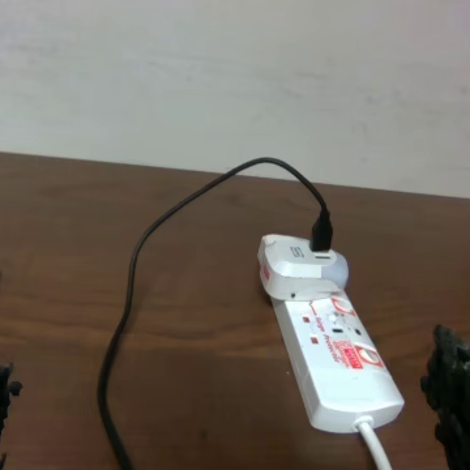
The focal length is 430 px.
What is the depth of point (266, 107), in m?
0.573
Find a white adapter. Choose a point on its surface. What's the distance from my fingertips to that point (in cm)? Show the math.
Where the fingertips would meet: pixel (200, 388), depth ≈ 9.5 cm
White adapter: pixel (302, 261), depth ≈ 34.6 cm
Forward = object depth − fingertip depth = 34.6 − 9.5 = 25.1 cm
Right of the fingertips ≈ 8.3 cm
Down from the fingertips ≈ -1.2 cm
Distance = √(forward² + right² + down²) = √(25.1² + 8.3² + (-1.2)²) = 26.5 cm
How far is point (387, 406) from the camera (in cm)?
26.5
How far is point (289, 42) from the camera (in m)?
0.533
